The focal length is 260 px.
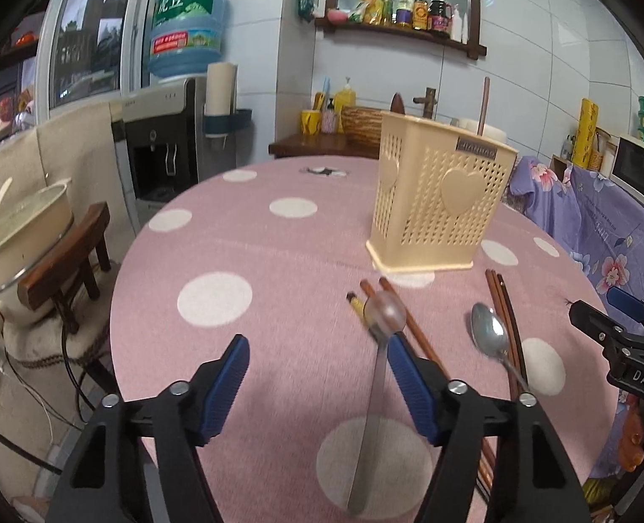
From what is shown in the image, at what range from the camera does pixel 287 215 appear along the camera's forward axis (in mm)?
351

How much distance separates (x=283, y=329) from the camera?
19.4 centimetres

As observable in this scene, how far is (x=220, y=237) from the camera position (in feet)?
0.970

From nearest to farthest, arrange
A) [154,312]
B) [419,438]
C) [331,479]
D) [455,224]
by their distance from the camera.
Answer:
[331,479]
[419,438]
[154,312]
[455,224]

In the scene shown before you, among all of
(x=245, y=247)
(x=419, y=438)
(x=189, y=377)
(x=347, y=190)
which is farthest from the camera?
(x=347, y=190)

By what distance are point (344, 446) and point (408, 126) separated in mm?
229

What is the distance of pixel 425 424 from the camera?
65 millimetres

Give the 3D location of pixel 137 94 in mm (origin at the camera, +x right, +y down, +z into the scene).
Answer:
(-583, -540, 531)

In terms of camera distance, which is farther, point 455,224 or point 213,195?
point 213,195

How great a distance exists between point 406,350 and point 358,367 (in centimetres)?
8.5

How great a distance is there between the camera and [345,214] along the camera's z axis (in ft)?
1.203

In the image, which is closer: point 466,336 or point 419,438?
point 419,438

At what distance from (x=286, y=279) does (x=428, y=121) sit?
188 mm

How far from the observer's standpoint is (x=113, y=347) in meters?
0.154

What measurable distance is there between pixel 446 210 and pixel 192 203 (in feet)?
1.200

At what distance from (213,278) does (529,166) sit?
0.971 m

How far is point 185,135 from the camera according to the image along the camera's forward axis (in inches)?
23.83

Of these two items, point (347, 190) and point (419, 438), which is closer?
point (419, 438)

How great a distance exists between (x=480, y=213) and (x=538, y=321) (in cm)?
14.3

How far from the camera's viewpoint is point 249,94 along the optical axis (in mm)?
758

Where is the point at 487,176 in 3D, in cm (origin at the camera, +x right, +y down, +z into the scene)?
(16.2, -8.4, 20.6)

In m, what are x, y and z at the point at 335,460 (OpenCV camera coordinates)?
(0.008, 0.113, 0.115)

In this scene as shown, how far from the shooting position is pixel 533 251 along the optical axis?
1.129ft
